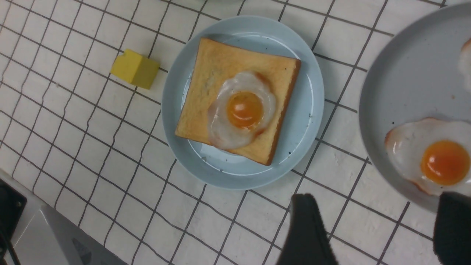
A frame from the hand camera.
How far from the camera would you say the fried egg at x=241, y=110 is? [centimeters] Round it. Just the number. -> 34
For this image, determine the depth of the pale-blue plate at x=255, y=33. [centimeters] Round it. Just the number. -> 37
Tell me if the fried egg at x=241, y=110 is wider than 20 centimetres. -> no
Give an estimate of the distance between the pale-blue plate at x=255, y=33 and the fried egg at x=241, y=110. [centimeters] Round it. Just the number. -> 9
